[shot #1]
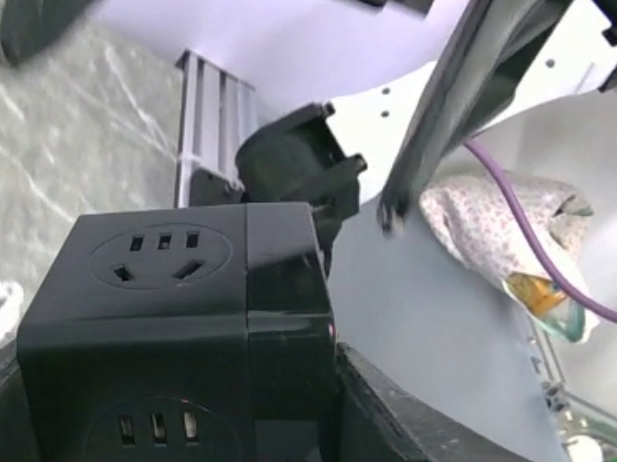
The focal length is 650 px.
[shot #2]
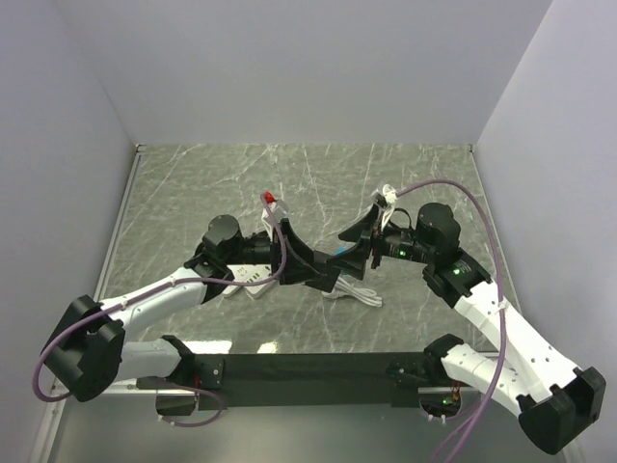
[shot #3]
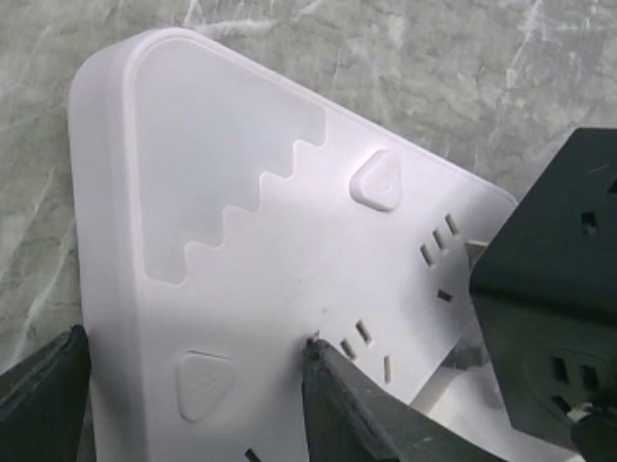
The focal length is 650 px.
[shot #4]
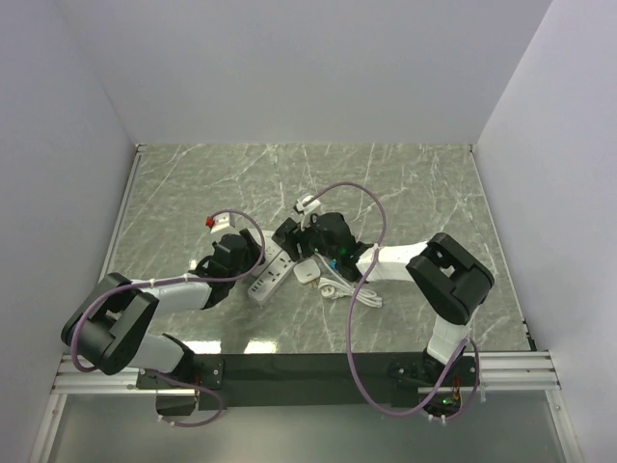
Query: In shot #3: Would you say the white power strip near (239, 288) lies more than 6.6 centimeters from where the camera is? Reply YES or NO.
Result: YES
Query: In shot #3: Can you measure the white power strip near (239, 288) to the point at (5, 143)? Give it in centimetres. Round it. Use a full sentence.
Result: In the real scene, the white power strip near (239, 288) and the point at (5, 143) are separated by 7 centimeters, point to point.
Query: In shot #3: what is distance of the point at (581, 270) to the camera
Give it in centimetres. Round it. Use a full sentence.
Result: The estimated depth of the point at (581, 270) from the camera is 14 centimeters.
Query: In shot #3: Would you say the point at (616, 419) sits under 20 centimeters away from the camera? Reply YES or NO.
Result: YES
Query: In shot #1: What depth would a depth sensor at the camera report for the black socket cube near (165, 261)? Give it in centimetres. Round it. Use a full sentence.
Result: The black socket cube near (165, 261) is at a depth of 13 centimeters.
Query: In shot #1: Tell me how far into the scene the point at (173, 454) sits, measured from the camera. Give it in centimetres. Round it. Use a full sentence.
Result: The estimated depth of the point at (173, 454) from the camera is 12 centimeters.
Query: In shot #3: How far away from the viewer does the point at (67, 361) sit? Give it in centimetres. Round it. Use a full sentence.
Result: The distance between the camera and the point at (67, 361) comes out to 12 centimeters.
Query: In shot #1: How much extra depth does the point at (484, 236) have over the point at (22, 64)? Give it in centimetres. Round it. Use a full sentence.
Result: From the camera, the point at (484, 236) is more distant than the point at (22, 64) by 66 centimeters.
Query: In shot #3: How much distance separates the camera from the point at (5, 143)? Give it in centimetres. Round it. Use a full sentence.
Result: Along the camera's viewing axis, the point at (5, 143) is 16 centimeters out.
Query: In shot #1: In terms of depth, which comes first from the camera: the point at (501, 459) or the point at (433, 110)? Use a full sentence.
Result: In the depth comparison of the point at (501, 459) and the point at (433, 110), the closer one is the point at (501, 459).
